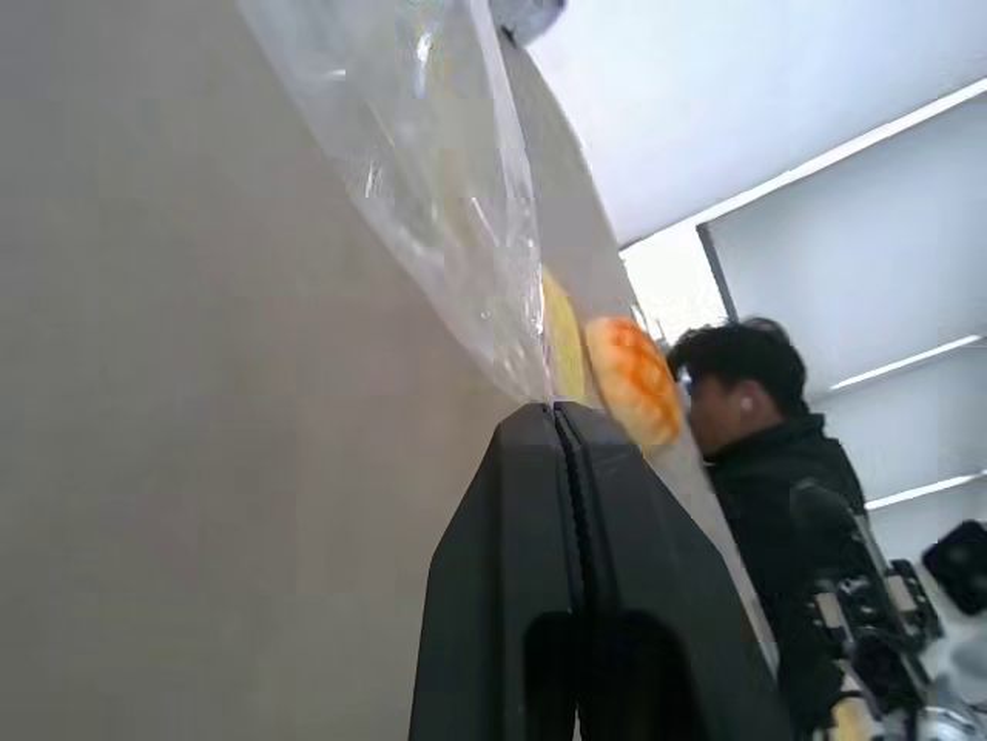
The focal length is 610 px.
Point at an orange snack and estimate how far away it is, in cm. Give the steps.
Location: (639, 389)
Edges: (608, 319), (661, 444)
Apparent size = √((661 − 608)² + (444 − 319)²) = 136 px
Real size ≈ 8.1 cm
Depth = focal length × real size / apparent size = 610 × 8.1 / 136 = 36.3 cm
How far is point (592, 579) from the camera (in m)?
0.062
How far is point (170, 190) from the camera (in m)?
0.127
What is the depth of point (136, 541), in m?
0.091
